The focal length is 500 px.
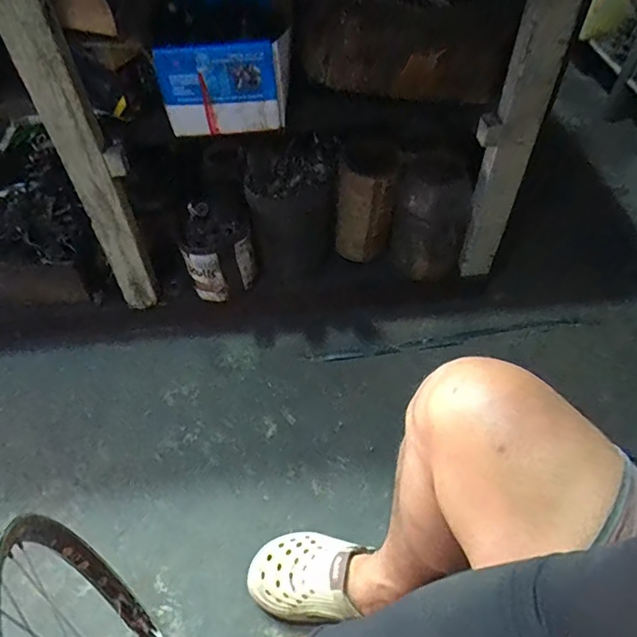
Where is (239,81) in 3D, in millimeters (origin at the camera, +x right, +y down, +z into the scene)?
(-122, -367, 774)

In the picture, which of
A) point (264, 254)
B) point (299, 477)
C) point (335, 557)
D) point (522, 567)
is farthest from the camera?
point (264, 254)

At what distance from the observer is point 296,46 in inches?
33.97

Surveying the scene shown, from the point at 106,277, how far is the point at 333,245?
48.7 cm

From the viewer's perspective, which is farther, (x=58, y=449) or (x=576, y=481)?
(x=58, y=449)

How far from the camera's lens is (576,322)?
113.6cm

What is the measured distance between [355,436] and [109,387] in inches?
20.82

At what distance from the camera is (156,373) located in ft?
3.522

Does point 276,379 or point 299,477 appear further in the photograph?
point 276,379

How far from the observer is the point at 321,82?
85.9cm

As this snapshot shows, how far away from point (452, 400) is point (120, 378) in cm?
84.2

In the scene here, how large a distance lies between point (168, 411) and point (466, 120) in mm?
806

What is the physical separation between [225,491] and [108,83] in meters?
0.722

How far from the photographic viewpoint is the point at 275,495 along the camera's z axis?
91.0cm

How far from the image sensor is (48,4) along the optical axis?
0.676m

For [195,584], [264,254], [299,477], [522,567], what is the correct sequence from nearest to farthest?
[522,567] < [195,584] < [299,477] < [264,254]

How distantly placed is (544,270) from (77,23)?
1.101 metres

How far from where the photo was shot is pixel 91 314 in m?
1.074

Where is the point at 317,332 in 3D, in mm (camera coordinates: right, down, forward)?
(-2, 31, 1119)

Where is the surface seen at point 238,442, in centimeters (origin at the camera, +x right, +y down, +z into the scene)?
(-15.5, 24.0, 96.8)

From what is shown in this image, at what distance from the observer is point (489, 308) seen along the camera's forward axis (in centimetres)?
117.1

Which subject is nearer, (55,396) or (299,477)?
(299,477)

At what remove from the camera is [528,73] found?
30.74 inches
